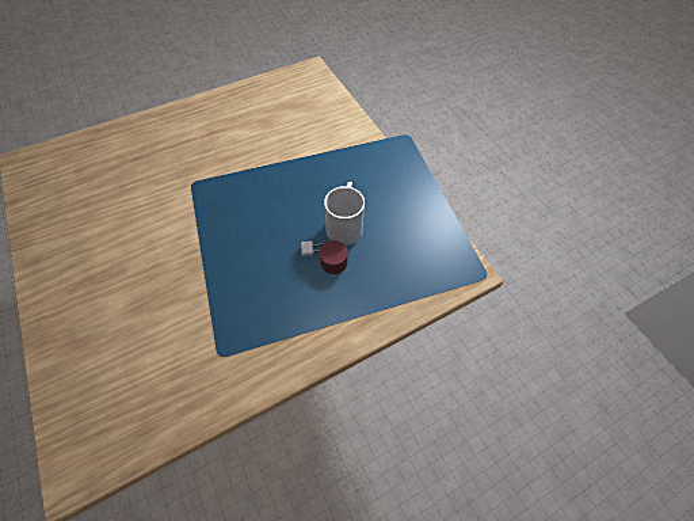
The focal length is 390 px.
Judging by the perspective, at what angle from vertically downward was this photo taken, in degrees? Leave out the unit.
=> 30
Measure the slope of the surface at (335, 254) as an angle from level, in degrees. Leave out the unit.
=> 0
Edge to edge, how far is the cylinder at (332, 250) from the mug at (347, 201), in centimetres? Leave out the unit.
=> 1.4
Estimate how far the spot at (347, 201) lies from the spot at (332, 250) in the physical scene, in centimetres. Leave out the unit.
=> 10.8
